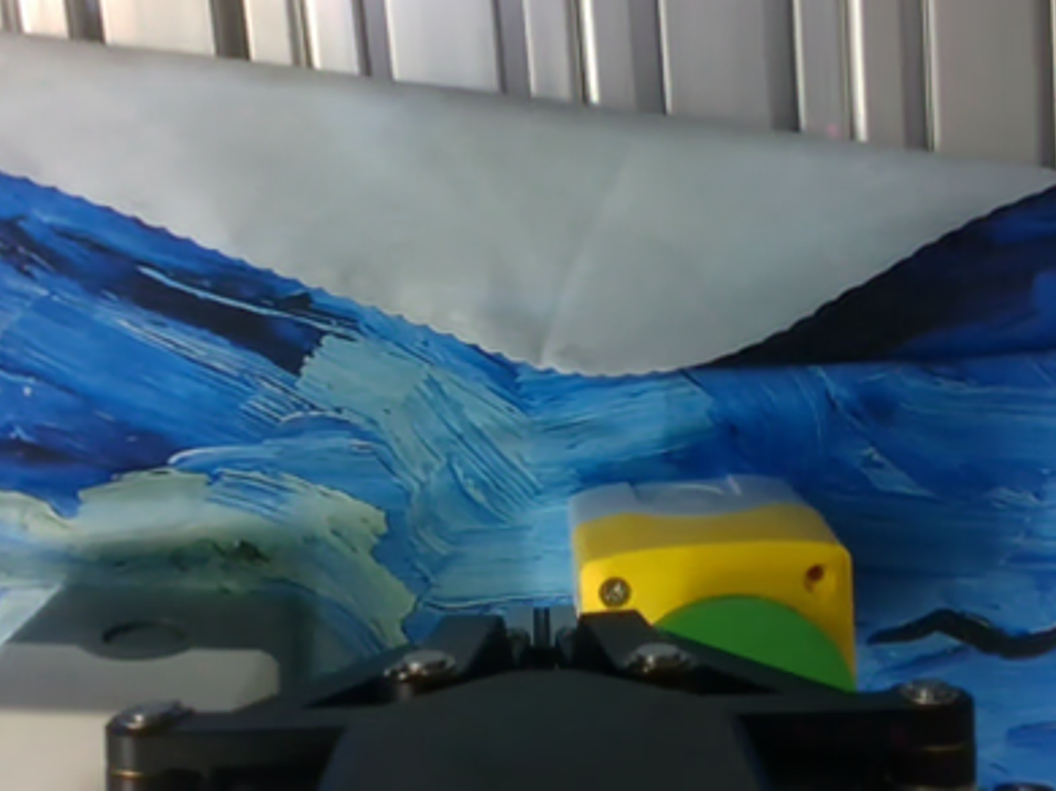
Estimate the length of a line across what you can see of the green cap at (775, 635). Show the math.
Real size ≈ 4.0 cm
Edge pixels: (687, 606), (844, 659)
Apparent size = √((844 - 687)² + (659 - 606)²) = 166 px
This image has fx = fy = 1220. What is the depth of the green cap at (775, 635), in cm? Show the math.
Distance from the camera = focal length × real size / apparent size = 1220 × 4.0 / 166 = 29.4 cm
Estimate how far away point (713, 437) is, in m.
0.37
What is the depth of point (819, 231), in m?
0.36
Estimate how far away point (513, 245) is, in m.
0.36
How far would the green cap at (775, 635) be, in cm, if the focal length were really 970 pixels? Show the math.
Distance from the camera = focal length × real size / apparent size = 970 × 4.0 / 166 = 23.4 cm
